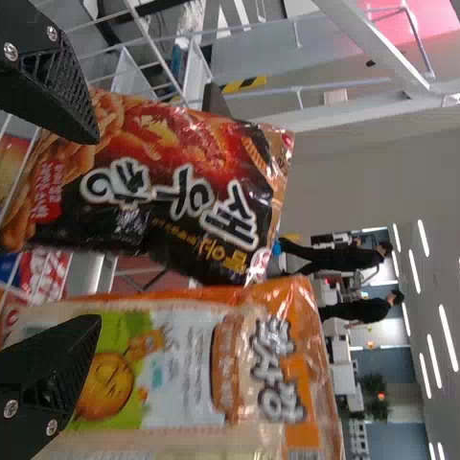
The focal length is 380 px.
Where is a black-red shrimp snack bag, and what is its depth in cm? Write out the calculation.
Location: (182, 186)
Edges: (30, 165), (280, 213)
Apparent size = √((280 − 30)² + (213 − 165)²) = 255 px
Actual size ≈ 18.6 cm
Distance = focal length × actual size ÷ apparent size = 380 × 18.6 ÷ 255 = 27.7 cm
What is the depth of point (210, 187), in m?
0.27
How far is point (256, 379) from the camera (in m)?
0.20
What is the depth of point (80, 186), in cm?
25.9
